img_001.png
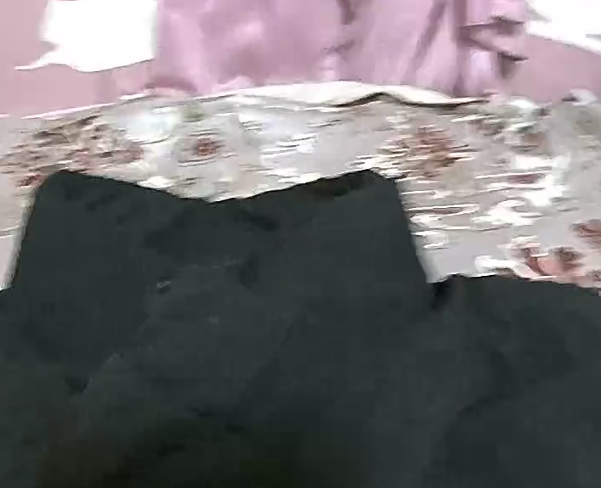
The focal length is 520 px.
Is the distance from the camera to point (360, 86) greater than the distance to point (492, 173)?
Yes

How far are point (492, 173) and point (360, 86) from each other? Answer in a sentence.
My estimate is 34.4 centimeters.

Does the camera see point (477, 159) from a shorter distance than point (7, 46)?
Yes

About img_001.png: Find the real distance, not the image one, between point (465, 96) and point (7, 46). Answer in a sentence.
I'd say 86.5 centimeters.

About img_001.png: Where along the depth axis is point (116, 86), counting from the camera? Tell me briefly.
Looks like 93.0 centimeters.

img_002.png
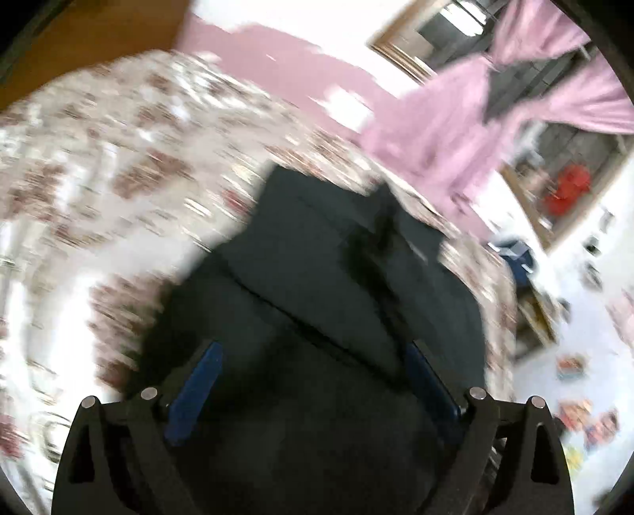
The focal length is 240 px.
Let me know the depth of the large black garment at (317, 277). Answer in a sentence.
The large black garment at (317, 277) sits about 25.3 centimeters away.

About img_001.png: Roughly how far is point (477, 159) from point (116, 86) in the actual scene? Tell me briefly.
approx 65.5 centimeters

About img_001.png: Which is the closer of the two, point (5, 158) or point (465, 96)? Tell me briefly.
Should be point (5, 158).

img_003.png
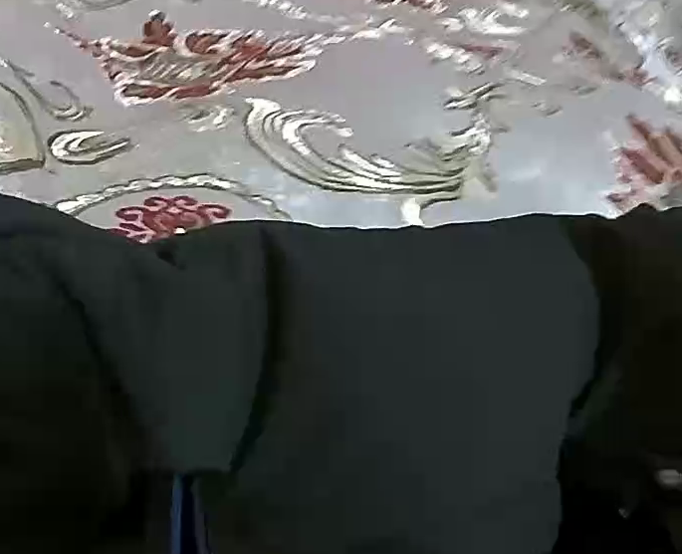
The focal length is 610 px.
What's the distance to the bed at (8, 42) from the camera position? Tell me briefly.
Roughly 23.8 centimeters.

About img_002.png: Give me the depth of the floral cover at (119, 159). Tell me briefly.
Approximately 30.5 centimeters.

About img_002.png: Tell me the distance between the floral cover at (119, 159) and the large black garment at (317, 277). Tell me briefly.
Roughly 42.2 centimeters.

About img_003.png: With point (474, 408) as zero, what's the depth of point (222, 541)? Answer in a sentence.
Depth difference is -4.9 centimeters.

